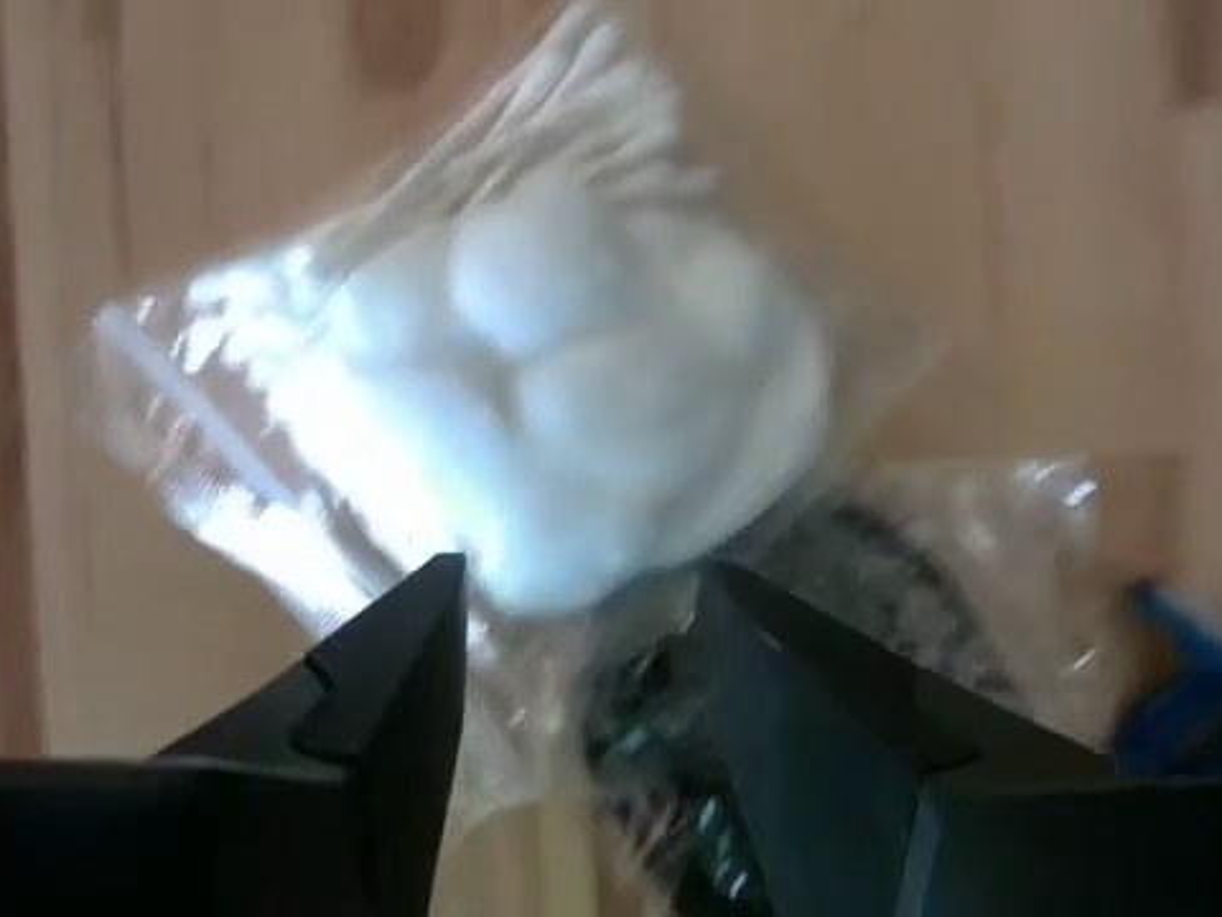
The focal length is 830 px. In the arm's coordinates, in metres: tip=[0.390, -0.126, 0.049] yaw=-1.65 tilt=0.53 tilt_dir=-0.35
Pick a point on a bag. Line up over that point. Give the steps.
Bag: at (530, 472)
Spot straight below the gripper: (555, 607)
Error right in the picture ≈ -0.005 m
Error up in the picture ≈ 0.021 m
Picture right, in the arm's axes = (cos(yaw), sin(yaw)) = (cos(-1.65), sin(-1.65)) = (-0.079, -0.997)
Picture up, in the arm's axes = (-sin(yaw), cos(yaw)) = (0.997, -0.079)
Move = error right × picture right + error up × picture up = -0.005 × (-0.079, -0.997) + 0.021 × (0.997, -0.079) = (0.021, 0.003) m
Target = tip + move = (0.390, -0.126) + (0.021, 0.003) = (0.411, -0.123) m
Distance to move = √(0.021² + 0.003²) = 0.021 m
Lined up before the move (within 0.02 m)? 0.021 ≥ 0.02, so no
